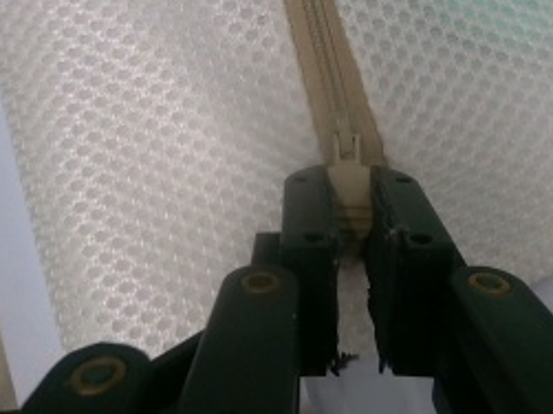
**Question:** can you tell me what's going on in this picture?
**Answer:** a dark two-fingered gripper is pinching the pull of a beige zipper on a pale mesh material.

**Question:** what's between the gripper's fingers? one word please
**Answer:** zipper

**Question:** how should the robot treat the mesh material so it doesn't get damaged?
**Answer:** keep it flat and move gently so the mesh doesn't snag or tear.

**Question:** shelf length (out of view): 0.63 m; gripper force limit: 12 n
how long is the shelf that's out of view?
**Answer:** the shelf is 0.63 m long.

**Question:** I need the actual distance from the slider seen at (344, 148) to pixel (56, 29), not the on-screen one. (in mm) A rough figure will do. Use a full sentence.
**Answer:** Between the slider seen at (344, 148) and pixel (56, 29), the distance is 87 mm.

